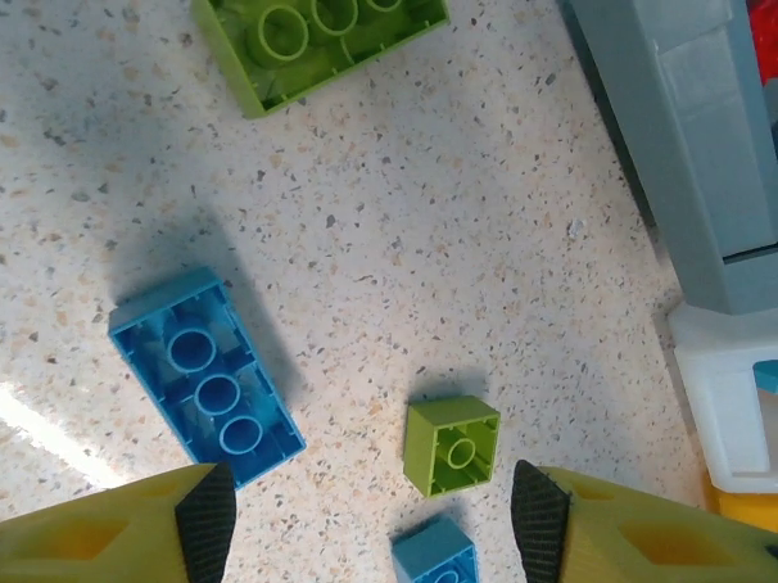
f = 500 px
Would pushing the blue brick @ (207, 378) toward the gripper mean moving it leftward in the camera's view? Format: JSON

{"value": "no"}

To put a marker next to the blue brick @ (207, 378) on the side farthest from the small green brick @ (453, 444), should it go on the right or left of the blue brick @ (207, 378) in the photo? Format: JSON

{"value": "left"}

